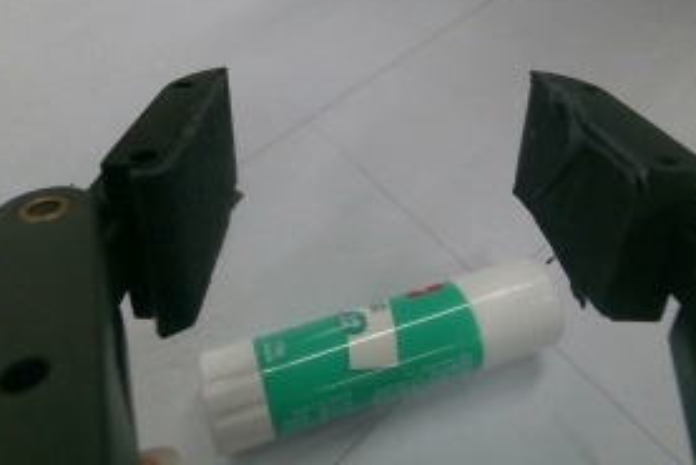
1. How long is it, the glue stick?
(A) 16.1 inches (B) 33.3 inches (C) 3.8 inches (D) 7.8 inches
(C) 3.8 inches
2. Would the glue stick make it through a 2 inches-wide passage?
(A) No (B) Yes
(B) Yes
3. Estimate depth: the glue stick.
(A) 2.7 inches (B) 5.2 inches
(B) 5.2 inches
